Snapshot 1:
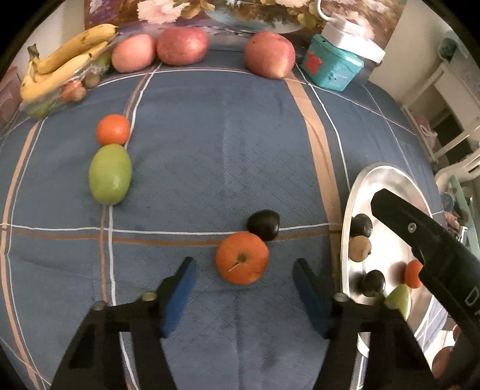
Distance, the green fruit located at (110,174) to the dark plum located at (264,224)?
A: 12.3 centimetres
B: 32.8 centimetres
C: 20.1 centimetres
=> A
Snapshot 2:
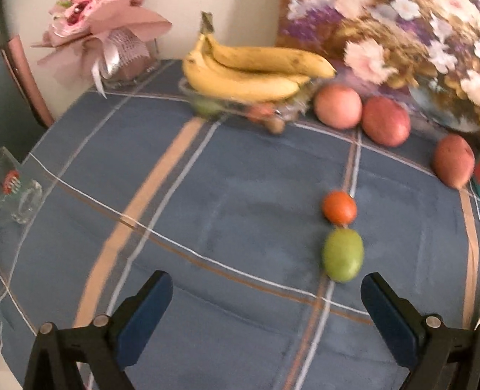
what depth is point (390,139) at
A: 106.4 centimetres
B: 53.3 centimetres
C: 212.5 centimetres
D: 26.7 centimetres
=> D
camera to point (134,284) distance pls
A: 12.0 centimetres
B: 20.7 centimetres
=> B
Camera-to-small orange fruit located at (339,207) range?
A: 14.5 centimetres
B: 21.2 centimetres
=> B
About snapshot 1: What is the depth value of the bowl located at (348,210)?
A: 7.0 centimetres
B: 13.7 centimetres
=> B
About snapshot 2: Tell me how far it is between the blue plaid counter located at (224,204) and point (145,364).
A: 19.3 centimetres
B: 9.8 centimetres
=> A
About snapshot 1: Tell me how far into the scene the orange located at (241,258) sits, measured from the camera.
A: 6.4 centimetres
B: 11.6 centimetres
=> B
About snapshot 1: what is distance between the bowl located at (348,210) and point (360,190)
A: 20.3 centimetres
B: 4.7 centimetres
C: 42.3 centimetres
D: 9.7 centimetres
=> B
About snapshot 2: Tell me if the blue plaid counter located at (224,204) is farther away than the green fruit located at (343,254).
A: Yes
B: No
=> A
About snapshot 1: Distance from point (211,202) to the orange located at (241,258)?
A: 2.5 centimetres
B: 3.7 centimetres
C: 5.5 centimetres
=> C
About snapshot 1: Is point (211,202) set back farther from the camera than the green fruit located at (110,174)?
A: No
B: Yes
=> B
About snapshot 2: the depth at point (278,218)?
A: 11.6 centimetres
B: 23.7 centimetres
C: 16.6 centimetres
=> B
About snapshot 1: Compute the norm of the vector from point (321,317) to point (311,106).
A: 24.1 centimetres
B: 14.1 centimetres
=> A
